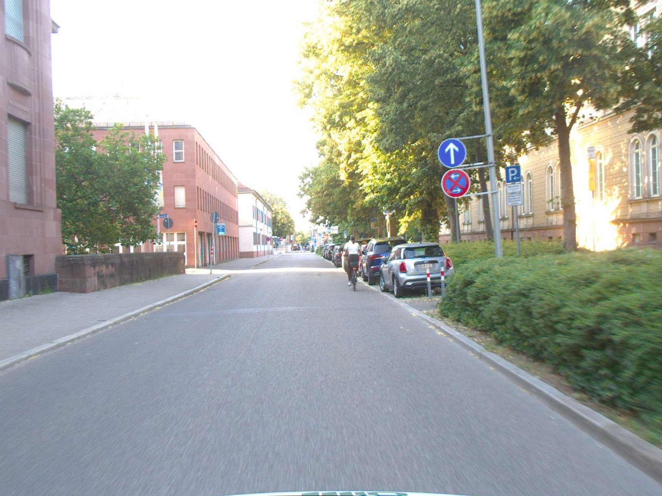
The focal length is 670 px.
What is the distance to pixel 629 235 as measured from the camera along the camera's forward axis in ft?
126

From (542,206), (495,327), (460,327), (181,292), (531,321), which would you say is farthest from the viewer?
(542,206)

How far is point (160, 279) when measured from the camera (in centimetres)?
2936

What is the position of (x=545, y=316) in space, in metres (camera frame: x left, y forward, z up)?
(-2.48, 7.78, -0.76)

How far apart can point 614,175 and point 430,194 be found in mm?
12637

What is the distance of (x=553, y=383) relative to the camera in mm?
7028

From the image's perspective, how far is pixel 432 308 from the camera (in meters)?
15.0

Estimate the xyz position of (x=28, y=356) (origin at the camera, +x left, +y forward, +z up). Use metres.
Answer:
(4.37, 9.59, -1.49)

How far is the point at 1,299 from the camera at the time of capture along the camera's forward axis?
16.2m

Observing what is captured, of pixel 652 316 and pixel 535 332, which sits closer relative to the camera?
pixel 652 316

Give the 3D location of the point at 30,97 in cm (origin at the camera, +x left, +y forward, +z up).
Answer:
(862, 1902, 412)

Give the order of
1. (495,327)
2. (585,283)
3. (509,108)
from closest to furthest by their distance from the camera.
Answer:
(585,283), (495,327), (509,108)

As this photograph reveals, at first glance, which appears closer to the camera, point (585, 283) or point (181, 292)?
point (585, 283)

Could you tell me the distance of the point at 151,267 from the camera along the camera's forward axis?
94.8 feet

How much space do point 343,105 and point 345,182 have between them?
1325 centimetres

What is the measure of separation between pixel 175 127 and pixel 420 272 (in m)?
31.9

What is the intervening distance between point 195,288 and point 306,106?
59.2ft

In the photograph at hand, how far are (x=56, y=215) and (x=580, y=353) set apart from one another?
1740cm

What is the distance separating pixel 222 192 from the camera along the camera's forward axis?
208 feet

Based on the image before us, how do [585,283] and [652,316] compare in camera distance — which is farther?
[585,283]

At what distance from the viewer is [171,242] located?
46.0 metres

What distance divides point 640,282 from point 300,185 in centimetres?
5990

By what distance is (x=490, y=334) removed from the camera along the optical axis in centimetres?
1044
